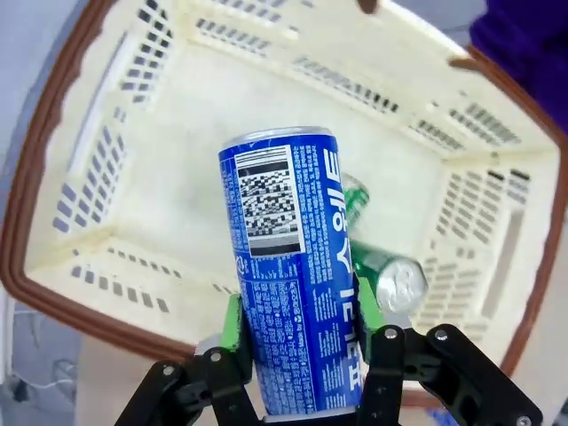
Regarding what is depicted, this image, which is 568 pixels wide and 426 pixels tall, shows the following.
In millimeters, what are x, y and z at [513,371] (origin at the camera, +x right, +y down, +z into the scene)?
(196, 126, 214)

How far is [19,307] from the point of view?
1.041 m

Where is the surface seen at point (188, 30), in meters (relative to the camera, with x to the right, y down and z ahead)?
(-0.107, -0.209, 0.284)

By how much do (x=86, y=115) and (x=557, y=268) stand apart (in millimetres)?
783

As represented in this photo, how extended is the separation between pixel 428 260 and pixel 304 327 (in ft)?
1.021

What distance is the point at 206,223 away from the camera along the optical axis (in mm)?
343

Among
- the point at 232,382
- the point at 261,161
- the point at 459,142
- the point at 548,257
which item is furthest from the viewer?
the point at 459,142

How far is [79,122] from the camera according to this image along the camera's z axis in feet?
0.533

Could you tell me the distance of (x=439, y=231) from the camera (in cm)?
37.6

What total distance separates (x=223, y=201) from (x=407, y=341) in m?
0.277

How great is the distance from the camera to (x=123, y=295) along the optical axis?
0.190 metres

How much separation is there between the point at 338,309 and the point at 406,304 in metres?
0.160

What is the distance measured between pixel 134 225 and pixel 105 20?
9.22 inches

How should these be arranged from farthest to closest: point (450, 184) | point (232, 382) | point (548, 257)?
point (450, 184) → point (548, 257) → point (232, 382)

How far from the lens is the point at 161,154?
32.5 cm

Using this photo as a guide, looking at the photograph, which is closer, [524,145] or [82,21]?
[82,21]

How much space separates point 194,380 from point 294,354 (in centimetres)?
4.2

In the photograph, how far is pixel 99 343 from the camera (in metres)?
0.330

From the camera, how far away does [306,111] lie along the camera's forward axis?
355 millimetres

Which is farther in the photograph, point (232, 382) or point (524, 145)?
point (524, 145)

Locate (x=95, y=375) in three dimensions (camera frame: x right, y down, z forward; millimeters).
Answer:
(-251, 191, 330)

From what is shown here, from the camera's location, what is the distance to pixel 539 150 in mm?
243

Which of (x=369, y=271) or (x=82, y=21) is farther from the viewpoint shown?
(x=369, y=271)
